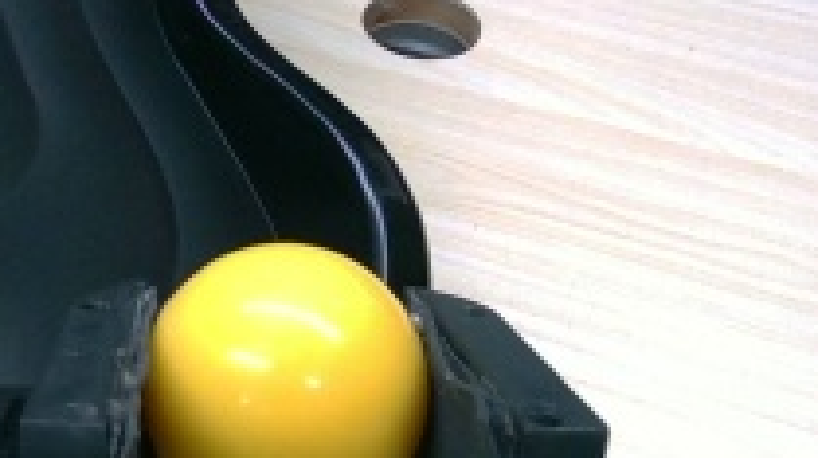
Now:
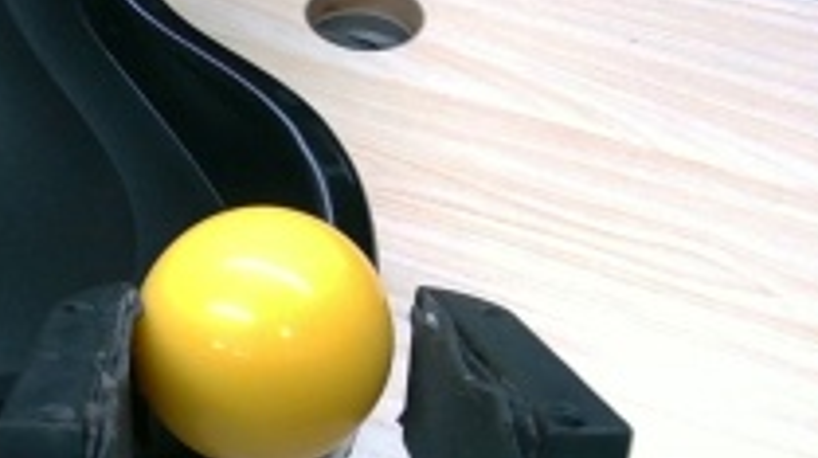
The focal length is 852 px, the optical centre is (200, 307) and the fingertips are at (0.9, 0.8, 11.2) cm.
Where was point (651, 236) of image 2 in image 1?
[731, 240]
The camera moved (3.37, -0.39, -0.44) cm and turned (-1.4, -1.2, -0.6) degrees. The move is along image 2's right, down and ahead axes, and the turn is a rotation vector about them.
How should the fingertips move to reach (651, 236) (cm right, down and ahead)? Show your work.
Match in image 1: (731, 240)
Lens distortion: small
Corrected for the turn = (731, 240) rotated by (1.4, 1.2, 0.6) degrees = (758, 224)
Parallax in x = 758 - 651 = 107 px
Pixels from centre = 758 - 200 = 558 px
Depth = (focal length · move right - pixels from centre · move ahead) / parallax = (852 · 3.37 - 558 · (-0.44)) / 107 = (2871.24 - (-245.52)) / 107 = 3116.76 / 107 = 29.1 cm
Right of the camera ≈ 15.5 cm
Down from the camera ≈ -2.5 cm
Offset = (right, down, depth) - fingertips = (15.5, -2.5, 29.1) - (0.9, 0.8, 11.2) = (14.6, -3.3, 17.9) cm
Between the fingers? no
